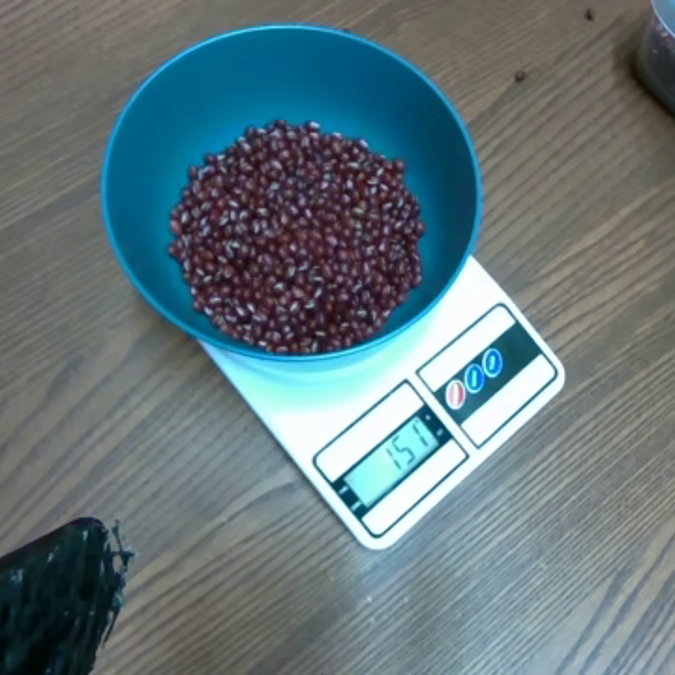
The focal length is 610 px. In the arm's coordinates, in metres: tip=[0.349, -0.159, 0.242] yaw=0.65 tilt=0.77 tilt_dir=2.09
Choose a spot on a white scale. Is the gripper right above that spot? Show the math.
White scale: at (387, 420)
Where the gripper would land: (351, 540)
Gap right in the image ≈ 0.016 m
Gap up in the image ≈ 0.062 m
Image right, in the arm's axes = (cos(yaw), sin(yaw)) = (cos(0.65), sin(0.65)) = (0.796, 0.605)
Image up, in the arm's axes = (-sin(yaw), cos(yaw)) = (-0.605, 0.796)
Move = gap right × image right + gap up × image up = 0.016 × (0.796, 0.605) + 0.062 × (-0.605, 0.796) = (-0.025, 0.059) m
New position = tip + move = (0.349, -0.159) + (-0.025, 0.059) = (0.324, -0.100) m
Distance to move = √((-0.025)² + 0.059²) = 0.064 m
Lined up (within 0.02 m)? 0.064 ≥ 0.02, so no
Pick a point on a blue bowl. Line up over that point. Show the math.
Blue bowl: at (295, 74)
Where the gripper would land: (351, 540)
Gap right in the image ≈ -0.042 m
Gap up in the image ≈ 0.228 m
Image right, in the arm's axes = (cos(yaw), sin(yaw)) = (cos(0.65), sin(0.65)) = (0.796, 0.605)
Image up, in the arm's axes = (-sin(yaw), cos(yaw)) = (-0.605, 0.796)
Move = gap right × image right + gap up × image up = -0.042 × (0.796, 0.605) + 0.228 × (-0.605, 0.796) = (-0.171, 0.156) m
New position = tip + move = (0.349, -0.159) + (-0.171, 0.156) = (0.178, -0.003) m
Distance to move = √((-0.171)² + 0.156²) = 0.231 m
Lined up before moving (within 0.02 m)? 0.231 ≥ 0.02, so no
